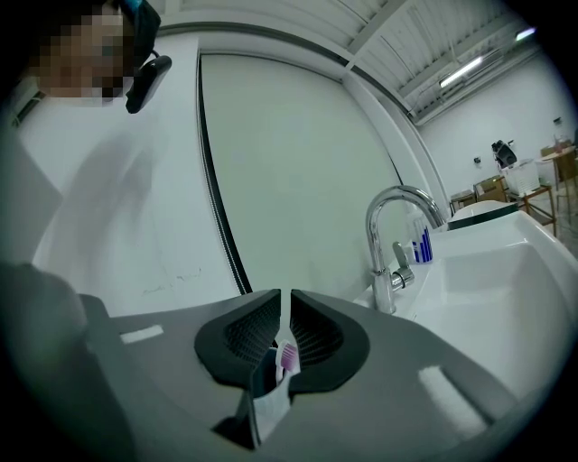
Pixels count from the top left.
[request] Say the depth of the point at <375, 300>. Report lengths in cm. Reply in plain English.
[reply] The camera's distance to the point at <375, 300> comes out to 25.6 cm.
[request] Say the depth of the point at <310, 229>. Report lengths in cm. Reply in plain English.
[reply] The camera's distance to the point at <310, 229> comes out to 50.7 cm.
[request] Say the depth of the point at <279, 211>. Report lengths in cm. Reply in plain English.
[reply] The camera's distance to the point at <279, 211> comes out to 47.0 cm.
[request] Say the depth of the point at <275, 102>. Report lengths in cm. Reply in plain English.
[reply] The camera's distance to the point at <275, 102> comes out to 61.2 cm.
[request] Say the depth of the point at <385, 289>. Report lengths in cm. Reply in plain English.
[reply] The camera's distance to the point at <385, 289> comes out to 23.9 cm.
